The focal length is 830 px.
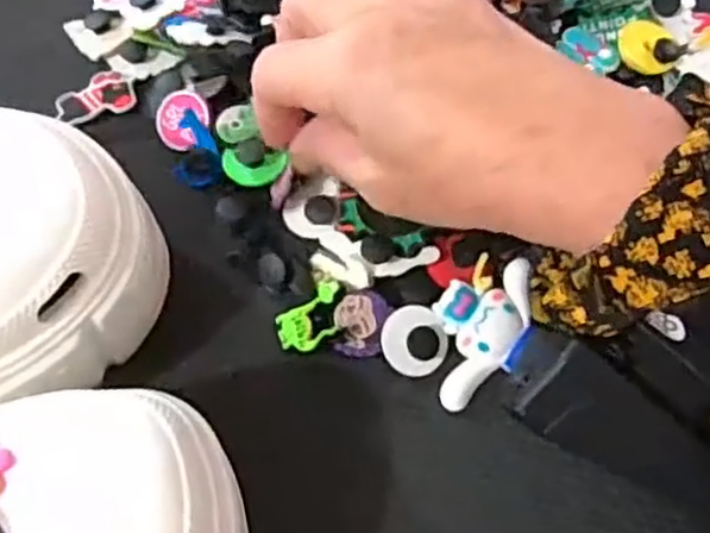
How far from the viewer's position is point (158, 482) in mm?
209

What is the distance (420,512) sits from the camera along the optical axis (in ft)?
0.94

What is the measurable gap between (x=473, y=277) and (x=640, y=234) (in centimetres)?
9.5

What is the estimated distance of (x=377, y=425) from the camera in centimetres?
29.5

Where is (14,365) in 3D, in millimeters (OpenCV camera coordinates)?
(-99, 28, 249)

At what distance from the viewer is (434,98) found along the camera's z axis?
0.759ft

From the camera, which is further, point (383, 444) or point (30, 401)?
point (383, 444)

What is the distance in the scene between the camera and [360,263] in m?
0.30

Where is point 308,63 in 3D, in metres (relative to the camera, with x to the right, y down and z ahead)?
(-0.014, -0.064, 0.253)

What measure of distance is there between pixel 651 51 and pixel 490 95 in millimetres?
125

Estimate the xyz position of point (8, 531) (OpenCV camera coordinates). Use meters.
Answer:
(-0.079, 0.060, 0.201)

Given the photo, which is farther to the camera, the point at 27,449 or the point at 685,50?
the point at 685,50

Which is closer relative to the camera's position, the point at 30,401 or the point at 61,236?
the point at 30,401

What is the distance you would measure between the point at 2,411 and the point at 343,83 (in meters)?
0.12

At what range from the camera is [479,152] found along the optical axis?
0.751 feet

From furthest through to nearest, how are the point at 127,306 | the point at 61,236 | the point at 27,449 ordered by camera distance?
1. the point at 127,306
2. the point at 61,236
3. the point at 27,449

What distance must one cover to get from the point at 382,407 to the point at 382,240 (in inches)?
2.31

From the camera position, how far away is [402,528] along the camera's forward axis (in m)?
0.28

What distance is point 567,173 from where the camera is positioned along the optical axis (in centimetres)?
22.4

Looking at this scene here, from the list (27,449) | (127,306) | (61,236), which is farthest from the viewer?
(127,306)

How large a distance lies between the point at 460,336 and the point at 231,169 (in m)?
0.10

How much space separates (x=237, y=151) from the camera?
1.021 ft

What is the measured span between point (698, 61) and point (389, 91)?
0.16m
